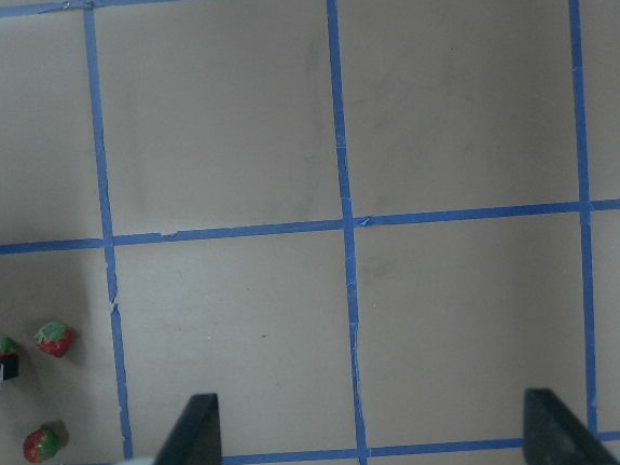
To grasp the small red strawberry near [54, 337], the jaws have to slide left.
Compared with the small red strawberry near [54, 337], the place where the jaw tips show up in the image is lower.
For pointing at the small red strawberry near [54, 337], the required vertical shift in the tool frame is down.
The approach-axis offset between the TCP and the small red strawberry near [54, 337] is 323 mm.
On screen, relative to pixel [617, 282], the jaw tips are lower.
